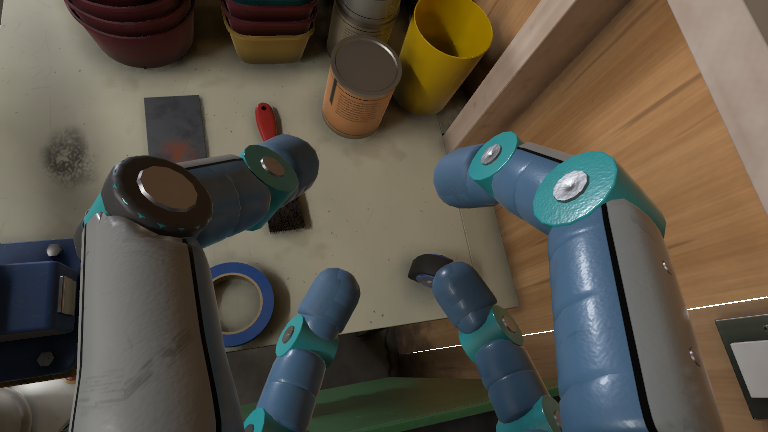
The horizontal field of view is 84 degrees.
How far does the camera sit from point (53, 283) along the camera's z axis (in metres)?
0.496

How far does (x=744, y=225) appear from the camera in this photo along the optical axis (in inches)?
14.62

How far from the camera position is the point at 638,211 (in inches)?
2.41

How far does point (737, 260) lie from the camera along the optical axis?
14.92 inches

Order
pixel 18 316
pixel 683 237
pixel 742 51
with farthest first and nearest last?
1. pixel 18 316
2. pixel 683 237
3. pixel 742 51

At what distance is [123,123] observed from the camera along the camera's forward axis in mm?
649

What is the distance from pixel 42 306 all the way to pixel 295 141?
53.8 centimetres

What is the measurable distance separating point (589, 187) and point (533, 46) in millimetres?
518

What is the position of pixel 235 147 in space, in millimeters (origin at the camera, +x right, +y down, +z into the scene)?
(-235, -108, 679)

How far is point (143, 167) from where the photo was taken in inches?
2.52

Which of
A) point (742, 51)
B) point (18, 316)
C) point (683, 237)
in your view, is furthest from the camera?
point (18, 316)

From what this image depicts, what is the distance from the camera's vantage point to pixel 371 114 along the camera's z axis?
673 mm

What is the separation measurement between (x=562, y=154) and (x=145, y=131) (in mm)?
707

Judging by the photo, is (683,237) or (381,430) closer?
(381,430)

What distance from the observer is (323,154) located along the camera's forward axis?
0.712 meters

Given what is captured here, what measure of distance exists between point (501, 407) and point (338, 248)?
1.843 feet

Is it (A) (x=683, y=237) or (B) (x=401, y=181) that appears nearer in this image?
(A) (x=683, y=237)

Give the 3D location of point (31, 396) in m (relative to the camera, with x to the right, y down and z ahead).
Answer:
(-0.762, 0.390, 0.928)

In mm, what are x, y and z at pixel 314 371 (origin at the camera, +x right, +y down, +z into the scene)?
(-19, 43, 119)

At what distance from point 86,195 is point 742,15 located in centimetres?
73.9

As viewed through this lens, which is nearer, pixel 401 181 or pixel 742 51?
pixel 742 51

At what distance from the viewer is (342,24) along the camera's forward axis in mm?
694

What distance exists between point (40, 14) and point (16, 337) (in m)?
0.505
